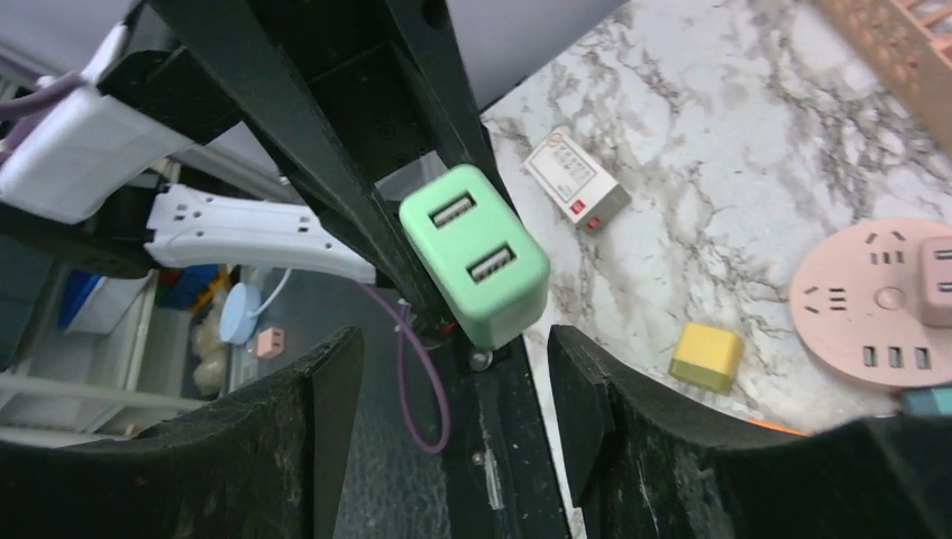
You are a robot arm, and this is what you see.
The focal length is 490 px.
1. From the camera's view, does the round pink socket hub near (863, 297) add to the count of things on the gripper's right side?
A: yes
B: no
A
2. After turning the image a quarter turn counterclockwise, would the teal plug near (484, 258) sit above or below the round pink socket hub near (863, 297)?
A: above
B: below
B
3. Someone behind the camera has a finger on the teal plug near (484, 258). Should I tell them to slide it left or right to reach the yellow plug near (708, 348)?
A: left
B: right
B
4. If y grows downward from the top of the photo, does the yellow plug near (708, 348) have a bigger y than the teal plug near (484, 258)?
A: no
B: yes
B
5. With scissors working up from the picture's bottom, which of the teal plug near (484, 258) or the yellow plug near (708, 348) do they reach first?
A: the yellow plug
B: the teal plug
A
